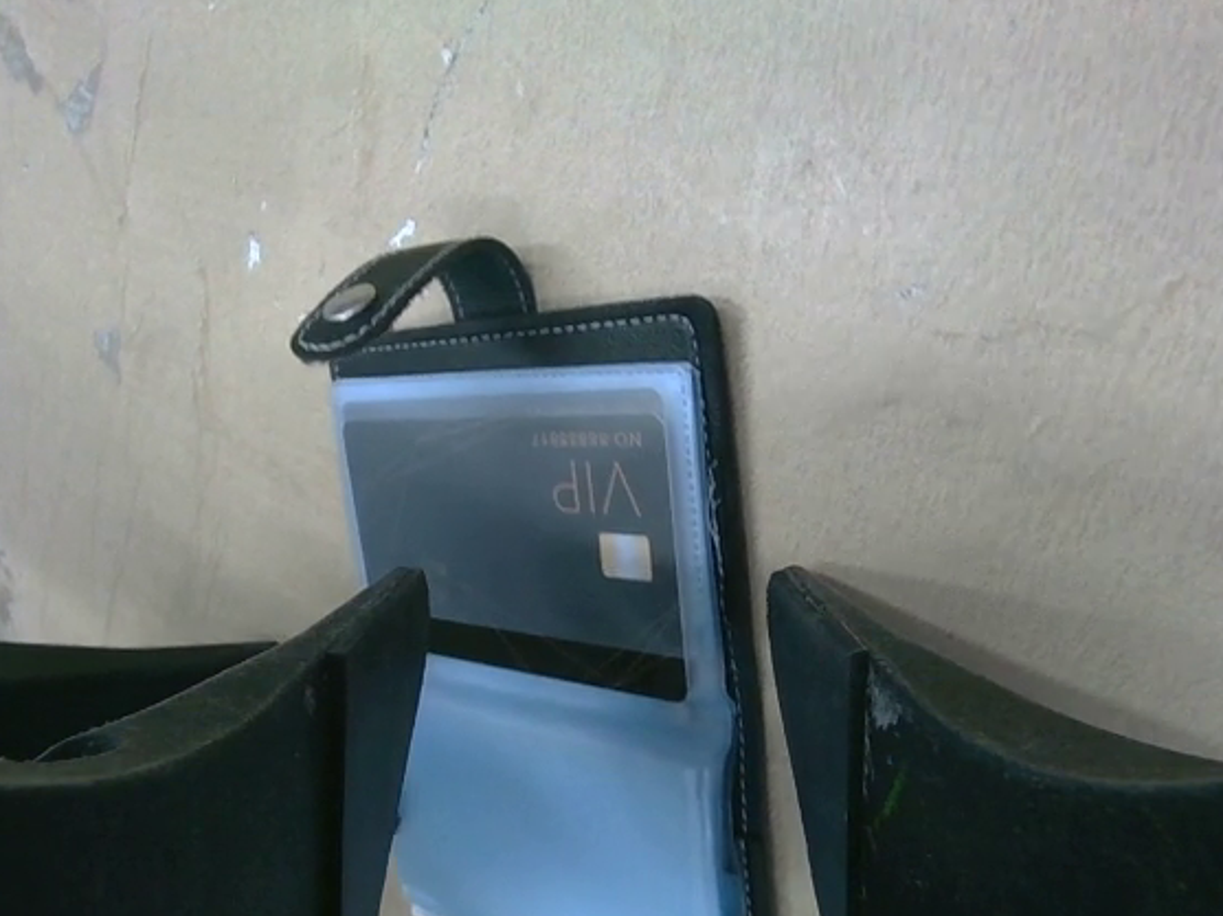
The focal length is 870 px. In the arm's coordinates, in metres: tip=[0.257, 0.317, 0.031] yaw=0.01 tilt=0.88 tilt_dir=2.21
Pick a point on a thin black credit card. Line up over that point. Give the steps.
Thin black credit card: at (534, 517)
Where the gripper would land: (636, 569)
Gap right in the picture ≈ -0.024 m
Gap up in the picture ≈ 0.007 m
Picture right, in the arm's axes = (cos(yaw), sin(yaw)) = (cos(0.01), sin(0.01)) = (1.000, 0.010)
Picture up, in the arm's axes = (-sin(yaw), cos(yaw)) = (-0.010, 1.000)
Move = gap right × picture right + gap up × picture up = -0.024 × (1.000, 0.010) + 0.007 × (-0.010, 1.000) = (-0.024, 0.007) m
New position = tip + move = (0.257, 0.317) + (-0.024, 0.007) = (0.233, 0.324) m
Length of the move = √((-0.024)² + 0.007²) = 0.025 m
Already lined up (within 0.02 m)? 0.025 ≥ 0.02, so no
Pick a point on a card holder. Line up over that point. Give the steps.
Card holder: at (539, 460)
Where the gripper would land: (636, 569)
Gap right in the picture ≈ -0.022 m
Gap up in the picture ≈ 0.019 m
Picture right, in the arm's axes = (cos(yaw), sin(yaw)) = (cos(0.01), sin(0.01)) = (1.000, 0.010)
Picture up, in the arm's axes = (-sin(yaw), cos(yaw)) = (-0.010, 1.000)
Move = gap right × picture right + gap up × picture up = -0.022 × (1.000, 0.010) + 0.019 × (-0.010, 1.000) = (-0.022, 0.019) m
New position = tip + move = (0.257, 0.317) + (-0.022, 0.019) = (0.235, 0.336) m
Length of the move = √((-0.022)² + 0.019²) = 0.029 m
Already lined up (within 0.02 m)? 0.029 ≥ 0.02, so no
